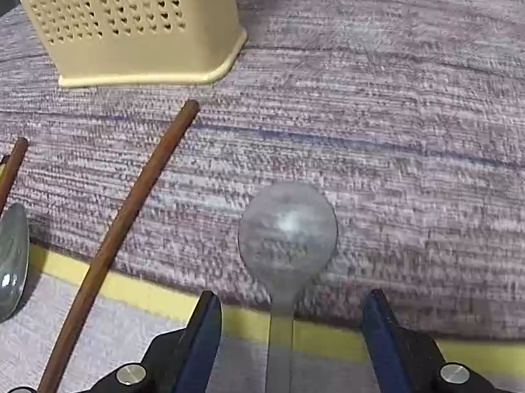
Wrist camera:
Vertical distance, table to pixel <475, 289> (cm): 0
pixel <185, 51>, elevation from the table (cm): 2
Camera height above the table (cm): 13
